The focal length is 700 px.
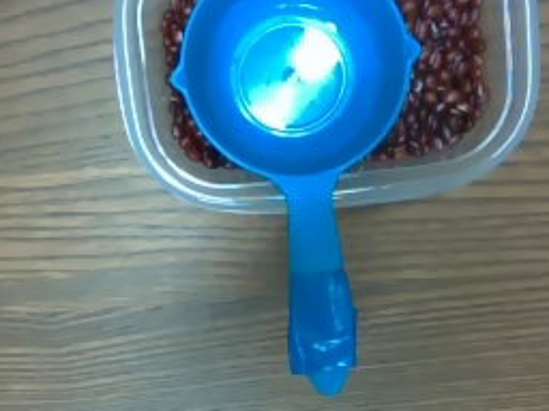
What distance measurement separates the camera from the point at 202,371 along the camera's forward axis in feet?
1.174

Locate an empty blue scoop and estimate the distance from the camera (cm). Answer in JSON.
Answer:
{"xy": [292, 65], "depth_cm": 30.4}

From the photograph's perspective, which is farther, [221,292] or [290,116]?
[221,292]

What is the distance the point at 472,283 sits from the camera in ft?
1.156

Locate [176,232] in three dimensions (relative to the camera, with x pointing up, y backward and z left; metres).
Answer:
(-0.014, -0.350, 0.050)

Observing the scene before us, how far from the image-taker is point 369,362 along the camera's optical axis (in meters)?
0.356

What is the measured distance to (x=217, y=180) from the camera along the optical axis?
0.282m

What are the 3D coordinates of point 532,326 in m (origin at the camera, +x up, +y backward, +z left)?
(-0.061, -0.355, -0.129)

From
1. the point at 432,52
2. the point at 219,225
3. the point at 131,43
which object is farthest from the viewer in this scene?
the point at 219,225

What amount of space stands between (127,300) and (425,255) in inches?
6.01

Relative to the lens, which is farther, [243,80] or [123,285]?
[123,285]

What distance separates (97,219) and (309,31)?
0.141 m

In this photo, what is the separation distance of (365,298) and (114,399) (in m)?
0.142

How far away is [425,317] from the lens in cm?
35.4

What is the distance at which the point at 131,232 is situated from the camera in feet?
1.148

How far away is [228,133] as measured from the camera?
11.19 inches

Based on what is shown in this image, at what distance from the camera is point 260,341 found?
14.02 inches

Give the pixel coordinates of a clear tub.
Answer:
[515, 101]

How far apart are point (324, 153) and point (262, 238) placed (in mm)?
82
